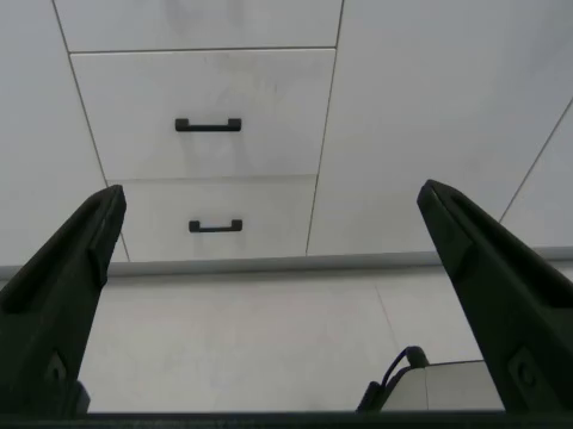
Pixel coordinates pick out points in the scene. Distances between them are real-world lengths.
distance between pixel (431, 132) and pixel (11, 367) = 70 cm
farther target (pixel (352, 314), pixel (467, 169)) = pixel (352, 314)
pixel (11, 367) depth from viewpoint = 6 cm
